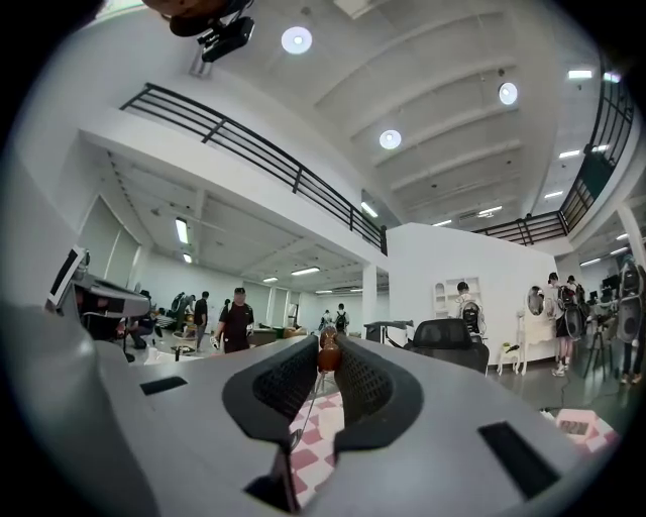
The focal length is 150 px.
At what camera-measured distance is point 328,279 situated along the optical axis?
631.0 cm

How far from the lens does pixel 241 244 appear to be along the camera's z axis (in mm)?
3519

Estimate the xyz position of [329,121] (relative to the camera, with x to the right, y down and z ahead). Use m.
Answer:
(0.063, -4.115, 3.614)

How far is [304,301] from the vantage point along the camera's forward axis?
8507 mm

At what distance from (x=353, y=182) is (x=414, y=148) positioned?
258.8 cm

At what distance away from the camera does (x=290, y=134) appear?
2830 mm

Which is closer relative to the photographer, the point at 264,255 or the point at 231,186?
the point at 231,186

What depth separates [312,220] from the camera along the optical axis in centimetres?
238.9

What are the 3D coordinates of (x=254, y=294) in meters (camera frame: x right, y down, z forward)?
(-3.503, 1.651, 6.881)

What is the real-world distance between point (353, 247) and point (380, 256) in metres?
1.163

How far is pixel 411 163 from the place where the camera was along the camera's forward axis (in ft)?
15.308

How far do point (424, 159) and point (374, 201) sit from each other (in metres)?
2.474

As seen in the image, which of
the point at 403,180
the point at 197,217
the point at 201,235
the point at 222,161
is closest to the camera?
the point at 222,161

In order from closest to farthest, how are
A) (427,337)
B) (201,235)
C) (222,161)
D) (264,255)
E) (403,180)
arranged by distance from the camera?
(427,337)
(222,161)
(201,235)
(264,255)
(403,180)

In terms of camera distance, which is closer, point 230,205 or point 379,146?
point 230,205

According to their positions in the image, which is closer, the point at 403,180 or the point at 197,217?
the point at 197,217

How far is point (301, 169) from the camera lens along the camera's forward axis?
2.603m

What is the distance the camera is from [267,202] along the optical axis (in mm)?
1871

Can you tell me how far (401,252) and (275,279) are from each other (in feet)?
16.455

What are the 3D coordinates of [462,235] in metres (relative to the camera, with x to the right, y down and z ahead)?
(3.205, -0.580, 2.896)

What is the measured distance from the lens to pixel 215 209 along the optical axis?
88.95 inches

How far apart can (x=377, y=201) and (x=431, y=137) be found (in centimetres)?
291.9

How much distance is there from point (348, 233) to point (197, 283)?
255.15 inches
